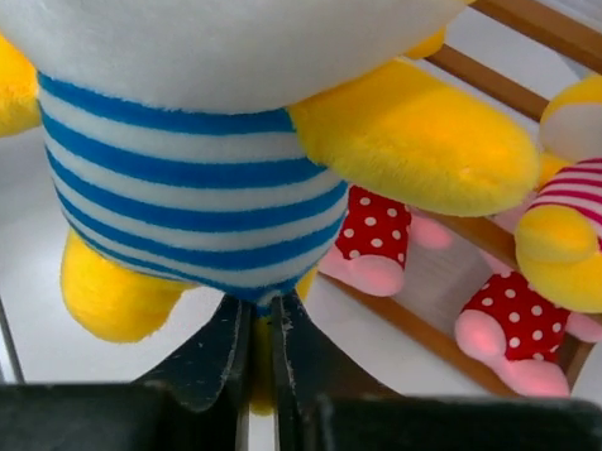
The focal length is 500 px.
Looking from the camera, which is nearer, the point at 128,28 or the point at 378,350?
the point at 128,28

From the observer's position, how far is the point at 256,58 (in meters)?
0.073

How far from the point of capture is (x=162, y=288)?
5.81 inches

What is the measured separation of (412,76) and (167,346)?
0.423 m

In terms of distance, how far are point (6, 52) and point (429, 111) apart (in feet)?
0.309

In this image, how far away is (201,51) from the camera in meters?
0.071

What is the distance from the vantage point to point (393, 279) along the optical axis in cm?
40.6

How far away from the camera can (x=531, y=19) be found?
9.95 inches

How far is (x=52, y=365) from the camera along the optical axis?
44.3cm

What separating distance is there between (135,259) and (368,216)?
326 millimetres

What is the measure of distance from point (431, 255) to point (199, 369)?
0.438 m

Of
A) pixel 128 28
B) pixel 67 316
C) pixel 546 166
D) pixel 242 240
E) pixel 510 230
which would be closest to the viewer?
pixel 128 28

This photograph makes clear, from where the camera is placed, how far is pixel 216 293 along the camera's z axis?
48.2cm

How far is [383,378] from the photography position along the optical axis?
18.19 inches

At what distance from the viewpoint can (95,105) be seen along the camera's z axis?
0.282 ft

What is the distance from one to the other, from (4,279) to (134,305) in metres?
0.405

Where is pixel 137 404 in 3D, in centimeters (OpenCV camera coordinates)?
(-1.1, 1.2, 3.3)

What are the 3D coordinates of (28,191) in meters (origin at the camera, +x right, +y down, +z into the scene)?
(-0.288, -0.036, 0.508)

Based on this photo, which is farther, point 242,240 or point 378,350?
point 378,350

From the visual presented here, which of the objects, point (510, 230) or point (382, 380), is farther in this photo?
point (382, 380)

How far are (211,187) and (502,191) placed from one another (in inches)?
2.02

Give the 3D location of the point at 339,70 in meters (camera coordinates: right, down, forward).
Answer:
(0.006, -0.025, 0.080)

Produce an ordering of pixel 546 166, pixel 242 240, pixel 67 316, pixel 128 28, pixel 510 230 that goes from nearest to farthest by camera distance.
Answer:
pixel 128 28 < pixel 242 240 < pixel 546 166 < pixel 510 230 < pixel 67 316
